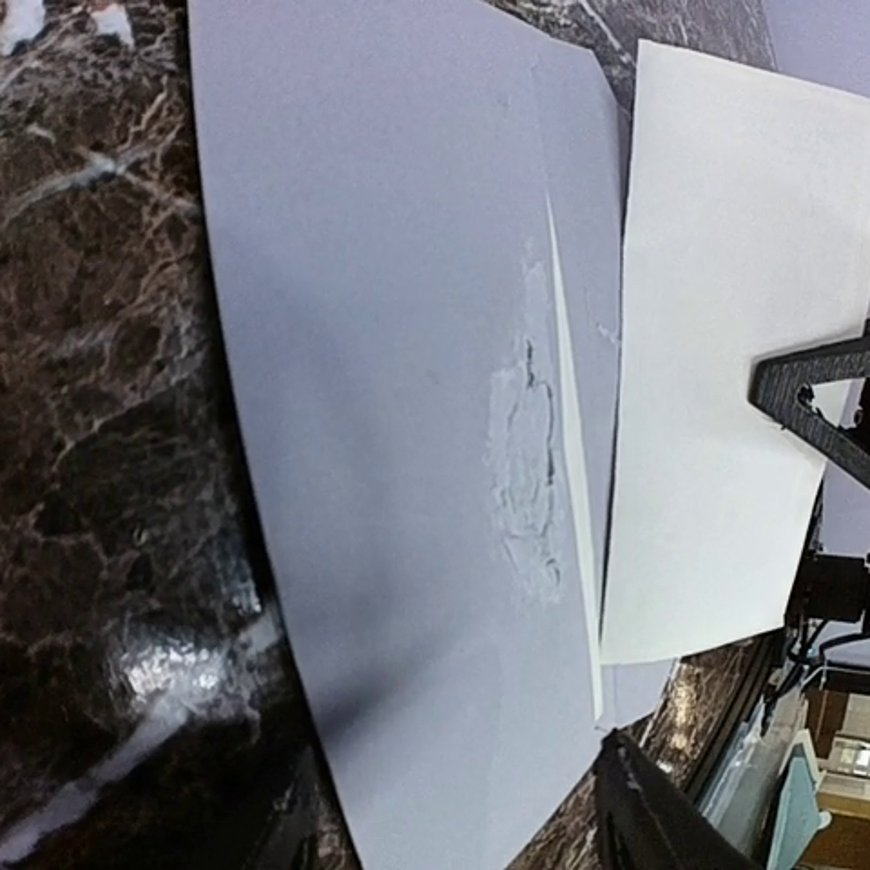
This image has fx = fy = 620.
Could you work out how far sideways the hand needs to shift to line up with the sheet at column 760, row 167?
Right 0.089 m.
If the gripper moves 0.06 m in the direction it points, is it still short of the sheet at column 760, row 167, or not? Answer yes or no.
Yes.
